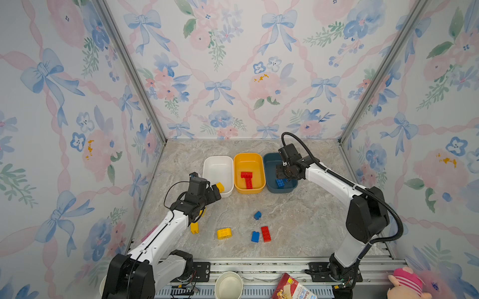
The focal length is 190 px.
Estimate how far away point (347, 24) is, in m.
0.773
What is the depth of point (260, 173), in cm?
105.4
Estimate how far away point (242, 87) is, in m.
0.997
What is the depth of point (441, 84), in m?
0.642
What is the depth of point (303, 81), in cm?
96.8
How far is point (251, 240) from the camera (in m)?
0.833
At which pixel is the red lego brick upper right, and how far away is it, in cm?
(244, 174), 102.8 cm
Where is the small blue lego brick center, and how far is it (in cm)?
(258, 214), 89.7 cm
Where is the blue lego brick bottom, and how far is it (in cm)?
(255, 238), 83.6 cm
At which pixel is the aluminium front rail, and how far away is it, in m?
(257, 274), 0.755 m
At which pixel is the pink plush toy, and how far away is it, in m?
(406, 280), 0.683 m
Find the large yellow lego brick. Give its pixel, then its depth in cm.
(225, 233), 82.1 cm
